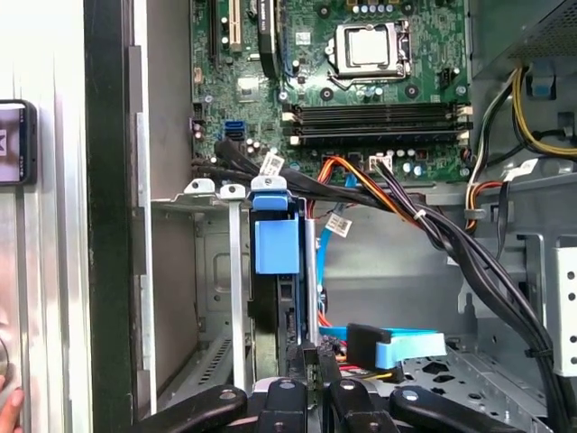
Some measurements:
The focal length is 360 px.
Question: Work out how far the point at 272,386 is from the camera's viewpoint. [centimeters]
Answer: around 11.3 centimeters

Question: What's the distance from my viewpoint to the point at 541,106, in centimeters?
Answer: around 32.0 centimeters

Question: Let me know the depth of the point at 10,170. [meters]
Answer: around 0.326 meters

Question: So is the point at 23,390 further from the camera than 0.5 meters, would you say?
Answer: no

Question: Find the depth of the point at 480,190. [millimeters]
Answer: around 288 millimeters

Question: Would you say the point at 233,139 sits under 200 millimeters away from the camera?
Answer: no

